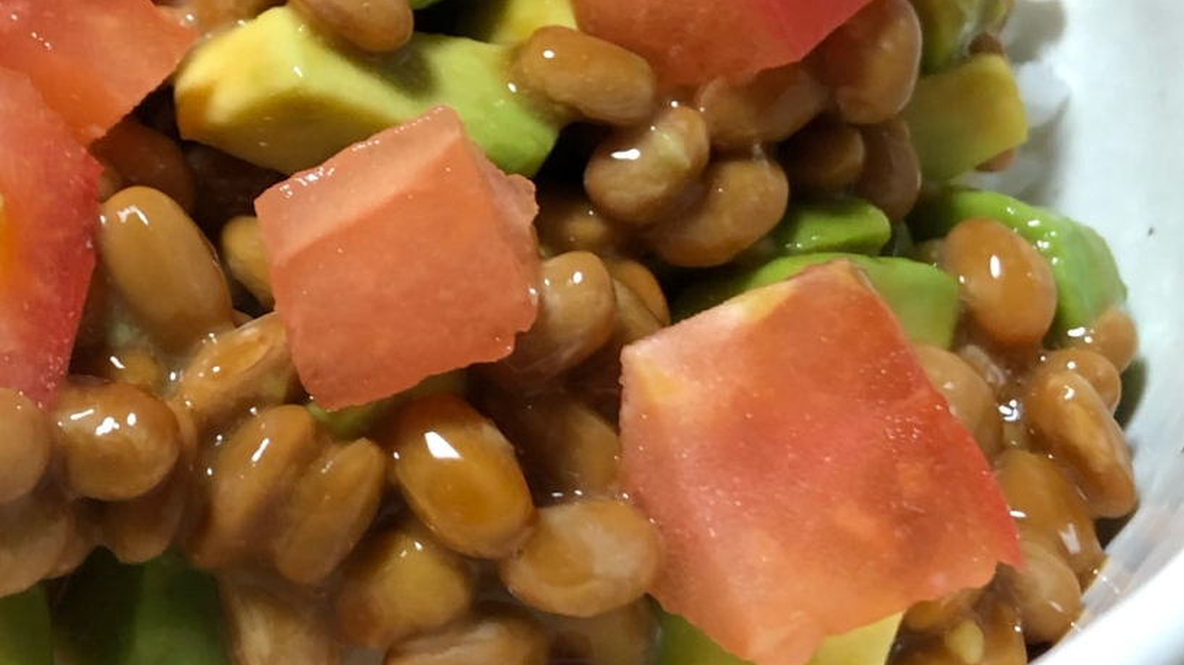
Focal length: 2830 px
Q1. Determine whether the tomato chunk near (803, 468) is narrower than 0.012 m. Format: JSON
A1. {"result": false}

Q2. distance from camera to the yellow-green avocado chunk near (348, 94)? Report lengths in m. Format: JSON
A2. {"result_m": 0.185}

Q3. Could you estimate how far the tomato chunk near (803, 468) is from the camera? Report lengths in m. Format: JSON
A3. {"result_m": 0.177}

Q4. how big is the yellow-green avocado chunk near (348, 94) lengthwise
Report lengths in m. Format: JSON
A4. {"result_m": 0.025}

